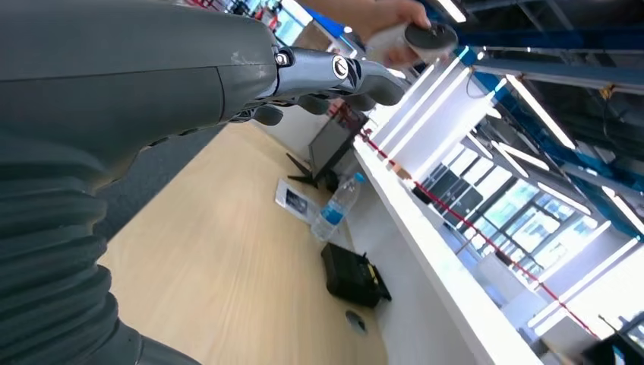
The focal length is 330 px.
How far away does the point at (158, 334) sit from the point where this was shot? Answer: 381 mm
